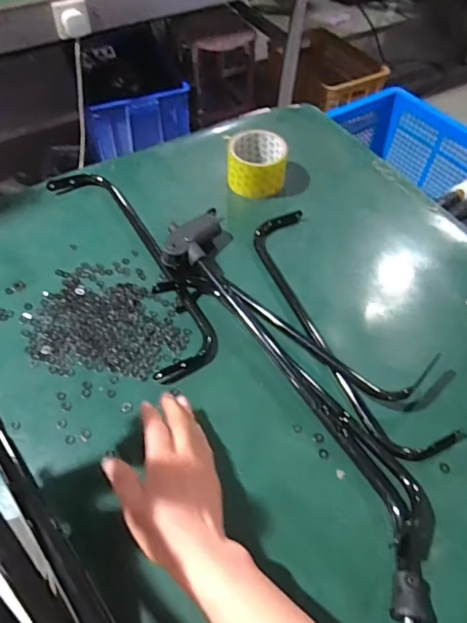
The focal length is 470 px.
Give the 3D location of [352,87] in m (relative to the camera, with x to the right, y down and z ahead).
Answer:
(0.460, -0.871, 1.829)

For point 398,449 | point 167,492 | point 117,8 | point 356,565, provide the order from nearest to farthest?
point 167,492 < point 356,565 < point 398,449 < point 117,8

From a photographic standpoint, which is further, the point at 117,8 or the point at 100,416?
the point at 117,8

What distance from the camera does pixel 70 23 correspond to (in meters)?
1.16

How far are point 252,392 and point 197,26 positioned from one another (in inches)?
63.73

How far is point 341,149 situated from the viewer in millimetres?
760

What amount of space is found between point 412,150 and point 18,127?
1.38 meters

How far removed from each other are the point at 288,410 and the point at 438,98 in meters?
2.40

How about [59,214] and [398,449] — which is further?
[59,214]

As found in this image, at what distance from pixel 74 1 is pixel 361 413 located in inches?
46.45

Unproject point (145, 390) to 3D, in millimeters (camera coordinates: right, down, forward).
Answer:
(-97, 87, 519)

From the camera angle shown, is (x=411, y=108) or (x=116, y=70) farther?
(x=116, y=70)

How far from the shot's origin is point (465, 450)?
488 millimetres

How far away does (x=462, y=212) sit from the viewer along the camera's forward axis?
34.78 inches

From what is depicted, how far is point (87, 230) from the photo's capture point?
2.129 feet

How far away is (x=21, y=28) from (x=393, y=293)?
107.7 cm

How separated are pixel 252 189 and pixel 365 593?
0.51m

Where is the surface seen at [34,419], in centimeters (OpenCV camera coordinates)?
(-20.7, 11.3, 49.0)

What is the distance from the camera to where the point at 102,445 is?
0.48m

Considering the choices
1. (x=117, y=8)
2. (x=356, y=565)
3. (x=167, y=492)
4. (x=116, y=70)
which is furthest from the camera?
(x=116, y=70)

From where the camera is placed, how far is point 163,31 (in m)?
1.68

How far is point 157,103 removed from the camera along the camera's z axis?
1439 mm

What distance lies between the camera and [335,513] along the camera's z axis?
454mm
